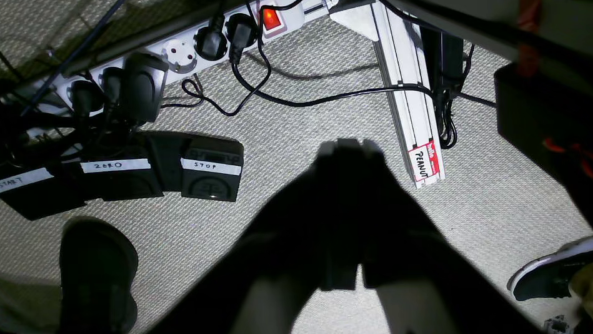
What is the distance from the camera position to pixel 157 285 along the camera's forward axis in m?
0.75

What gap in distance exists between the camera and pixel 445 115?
1.762 ft

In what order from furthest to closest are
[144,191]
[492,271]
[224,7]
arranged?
1. [492,271]
2. [144,191]
3. [224,7]

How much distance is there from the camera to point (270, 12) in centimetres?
39.8

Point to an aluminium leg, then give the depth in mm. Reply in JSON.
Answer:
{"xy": [413, 106], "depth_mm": 515}

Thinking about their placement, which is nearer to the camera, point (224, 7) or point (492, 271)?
point (224, 7)

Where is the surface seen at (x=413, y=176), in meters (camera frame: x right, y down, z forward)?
(0.208, 0.017, 0.578)

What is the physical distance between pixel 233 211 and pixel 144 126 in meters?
0.21

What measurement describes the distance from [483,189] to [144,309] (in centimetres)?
77.1

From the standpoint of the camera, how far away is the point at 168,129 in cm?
55.5

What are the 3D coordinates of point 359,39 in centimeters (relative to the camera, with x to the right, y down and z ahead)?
(9.3, -18.6, 48.9)

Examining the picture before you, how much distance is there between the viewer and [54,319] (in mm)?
786

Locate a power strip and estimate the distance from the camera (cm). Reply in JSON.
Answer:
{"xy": [189, 53], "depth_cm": 41.1}

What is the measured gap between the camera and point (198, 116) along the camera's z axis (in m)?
0.55

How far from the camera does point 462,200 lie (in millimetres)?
670

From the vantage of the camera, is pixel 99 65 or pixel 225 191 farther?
pixel 225 191

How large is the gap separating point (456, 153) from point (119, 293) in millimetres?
671

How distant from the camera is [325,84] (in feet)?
1.73

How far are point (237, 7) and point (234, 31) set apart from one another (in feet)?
0.09
